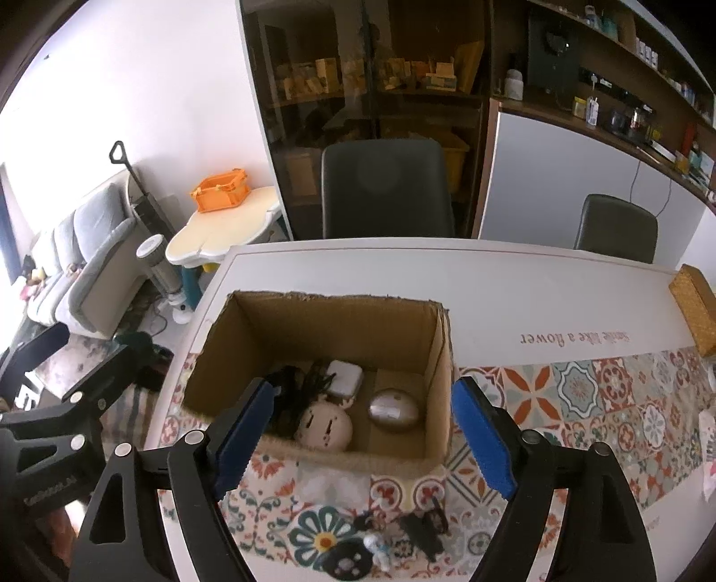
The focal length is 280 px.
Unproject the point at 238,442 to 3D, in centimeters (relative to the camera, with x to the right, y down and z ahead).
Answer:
(-4.1, 4.4, 7.7)

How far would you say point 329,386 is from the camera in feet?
1.091

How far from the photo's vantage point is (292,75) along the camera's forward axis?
736 mm

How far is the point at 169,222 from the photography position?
146.7cm

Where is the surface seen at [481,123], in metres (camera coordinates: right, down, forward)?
(0.451, -0.696, 0.798)

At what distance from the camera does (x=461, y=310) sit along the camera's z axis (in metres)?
0.437

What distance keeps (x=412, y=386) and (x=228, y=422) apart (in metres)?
0.301

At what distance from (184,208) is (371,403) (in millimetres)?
1876

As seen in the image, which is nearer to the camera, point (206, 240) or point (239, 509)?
point (239, 509)

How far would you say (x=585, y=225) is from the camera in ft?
1.588

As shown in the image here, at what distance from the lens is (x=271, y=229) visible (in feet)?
3.774

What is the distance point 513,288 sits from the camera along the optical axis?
456 millimetres

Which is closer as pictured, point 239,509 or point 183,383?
point 239,509

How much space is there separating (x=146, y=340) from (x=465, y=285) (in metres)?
0.615

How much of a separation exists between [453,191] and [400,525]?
1.187m

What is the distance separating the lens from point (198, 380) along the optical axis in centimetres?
22.9

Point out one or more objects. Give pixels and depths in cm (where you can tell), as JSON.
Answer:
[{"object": "beige round face toy", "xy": [325, 428], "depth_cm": 29.2}, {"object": "open cardboard box", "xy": [331, 323], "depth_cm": 29.9}, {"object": "woven tan box", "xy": [696, 309]}, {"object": "white charger", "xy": [345, 378], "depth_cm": 33.9}]

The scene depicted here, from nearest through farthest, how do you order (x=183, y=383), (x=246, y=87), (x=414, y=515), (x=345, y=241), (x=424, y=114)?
(x=414, y=515) < (x=183, y=383) < (x=345, y=241) < (x=424, y=114) < (x=246, y=87)
